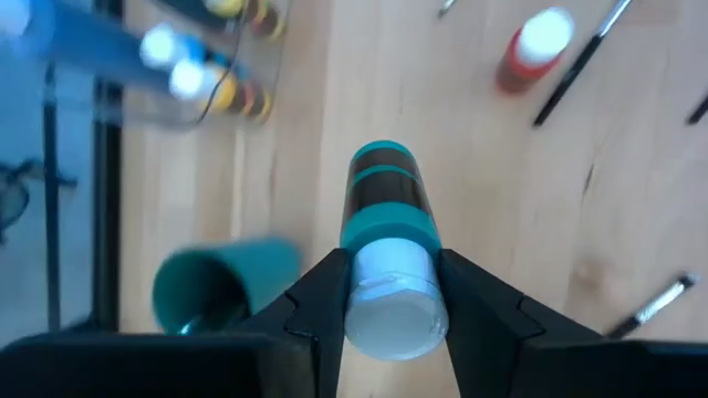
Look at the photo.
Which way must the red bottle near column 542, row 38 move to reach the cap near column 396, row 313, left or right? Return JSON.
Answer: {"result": "left"}
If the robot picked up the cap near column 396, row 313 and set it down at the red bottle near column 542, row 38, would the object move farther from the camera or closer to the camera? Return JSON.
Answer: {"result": "farther"}
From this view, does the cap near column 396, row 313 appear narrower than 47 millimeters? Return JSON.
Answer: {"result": true}
